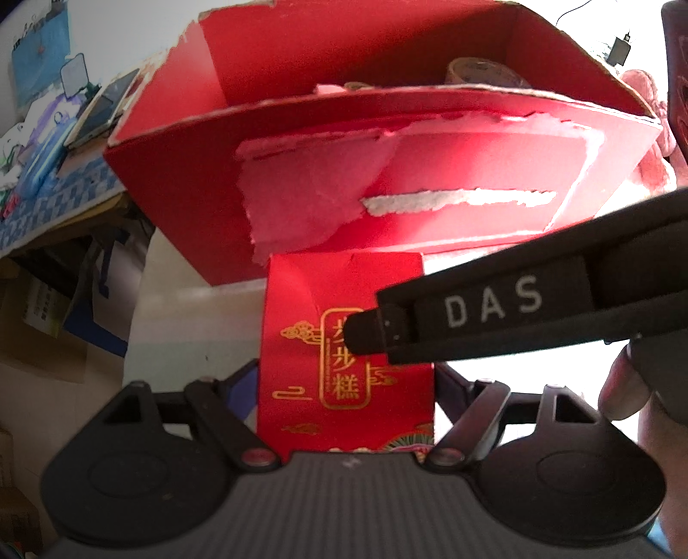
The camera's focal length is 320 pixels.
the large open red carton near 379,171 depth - 13.0 cm.
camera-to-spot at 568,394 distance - 7.7 cm.
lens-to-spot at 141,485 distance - 4.3 cm.
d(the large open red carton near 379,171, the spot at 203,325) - 14.6 cm.
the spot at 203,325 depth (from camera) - 19.2 cm.
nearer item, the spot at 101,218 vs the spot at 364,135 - The spot at 364,135.
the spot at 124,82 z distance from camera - 32.6 cm.
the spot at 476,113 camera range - 10.4 cm.
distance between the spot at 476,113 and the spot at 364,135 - 4.5 cm.
